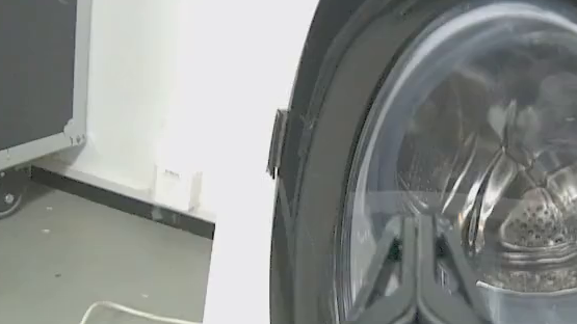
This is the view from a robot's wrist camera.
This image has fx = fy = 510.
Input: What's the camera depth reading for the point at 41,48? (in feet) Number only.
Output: 3.7
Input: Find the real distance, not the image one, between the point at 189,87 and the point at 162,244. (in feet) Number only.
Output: 1.1
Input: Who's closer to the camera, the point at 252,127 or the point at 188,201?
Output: point at 252,127
